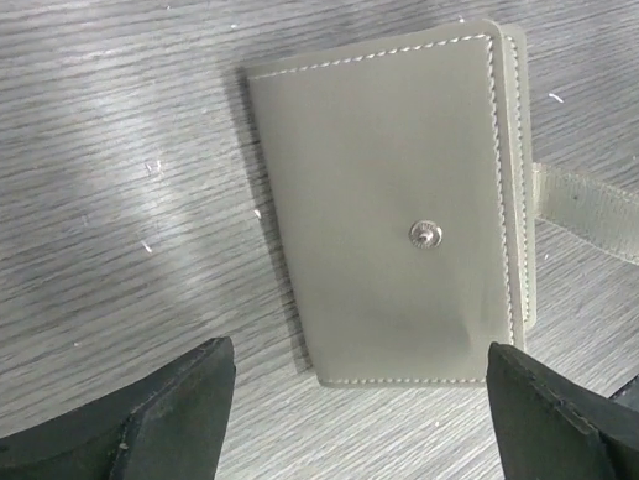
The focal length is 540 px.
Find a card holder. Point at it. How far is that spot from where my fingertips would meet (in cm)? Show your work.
Where the fingertips would meet: pixel (356, 355), depth ≈ 14.9 cm
Card holder: pixel (396, 126), depth ≈ 14.4 cm
Forward = object depth - fingertip depth = 14.4 - 14.9 = -0.5 cm
Right of the fingertips ≈ 1.1 cm
Down from the fingertips ≈ -6.2 cm
Total distance = sqrt(forward^2 + right^2 + down^2) = sqrt((-0.5)^2 + 1.1^2 + (-6.2)^2) = 6.3 cm
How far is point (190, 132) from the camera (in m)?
0.15
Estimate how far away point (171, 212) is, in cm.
15.4
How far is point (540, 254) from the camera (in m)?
0.25
